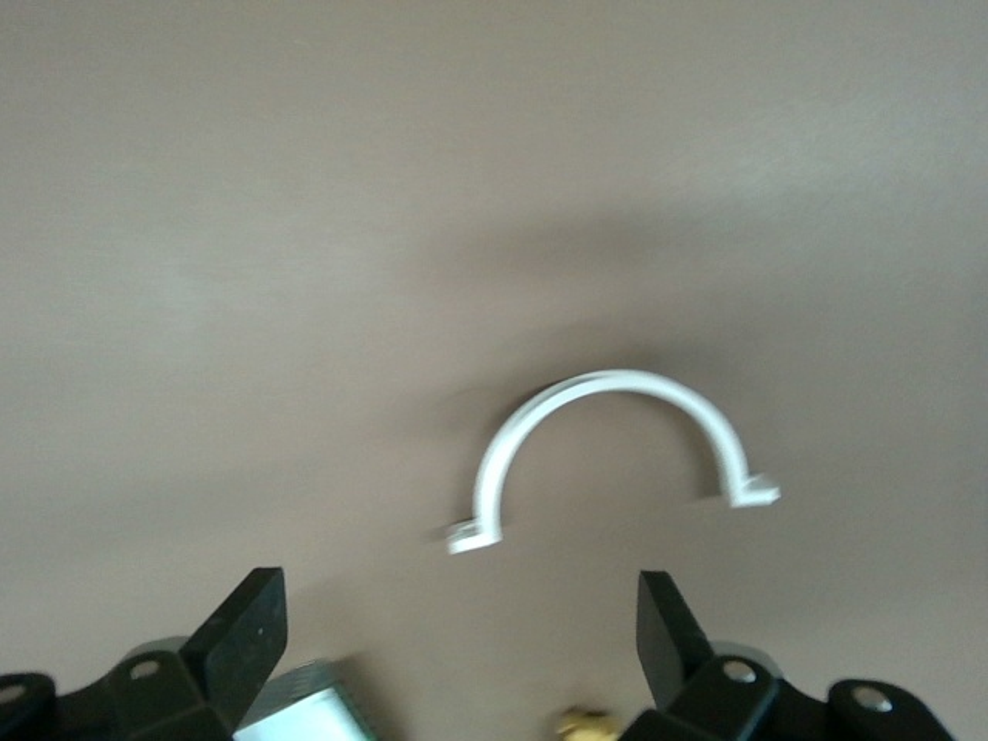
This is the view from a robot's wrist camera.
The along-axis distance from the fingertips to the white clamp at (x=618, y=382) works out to one hundred eighty-four millimetres.
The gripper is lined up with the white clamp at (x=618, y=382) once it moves seventy-eight millimetres to the right and forty-three millimetres up.
